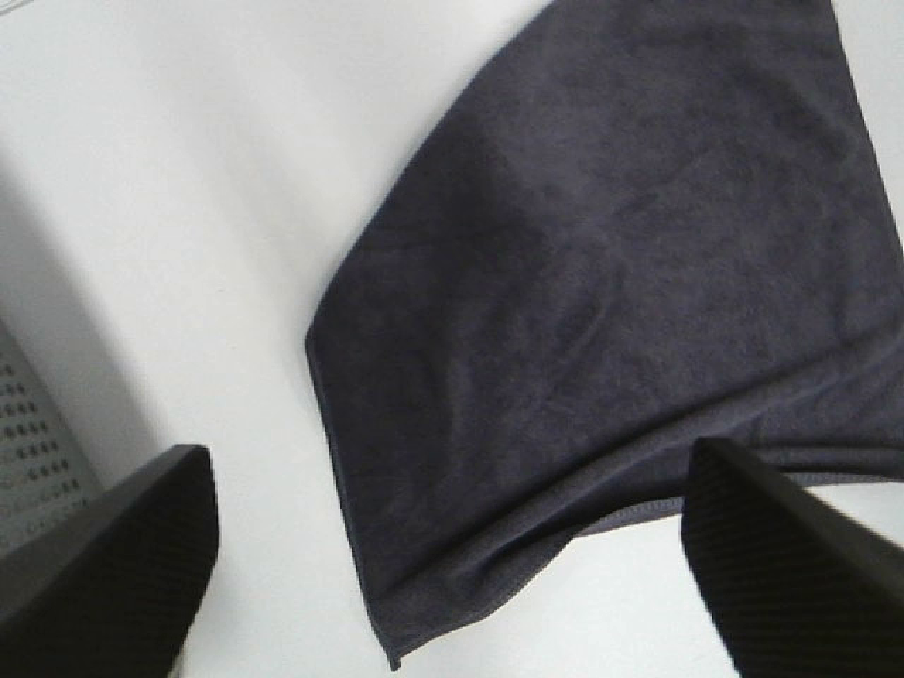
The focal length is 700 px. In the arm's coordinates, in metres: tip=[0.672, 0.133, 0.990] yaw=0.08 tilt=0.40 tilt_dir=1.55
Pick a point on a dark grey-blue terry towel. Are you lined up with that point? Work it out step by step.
Dark grey-blue terry towel: pixel (632, 254)
Going straight down, the gripper lands at: (416, 383)
Error right in the image ≈ 0.119 m
Error up in the image ≈ 0.074 m
Image right, in the arm's axes = (cos(yaw), sin(yaw)) = (cos(0.08), sin(0.08)) = (0.997, 0.080)
Image up, in the arm's axes = (-sin(yaw), cos(yaw)) = (-0.080, 0.997)
Move = error right · image right + error up · image up = 0.119 · (0.997, 0.080) + 0.074 · (-0.080, 0.997) = (0.113, 0.083) m
New position = tip + move = (0.672, 0.133) + (0.113, 0.083) = (0.785, 0.216) m
Length of the move = √(0.113² + 0.083²) = 0.140 m
Lined up (within 0.02 m)? 0.140 ≥ 0.02, so no
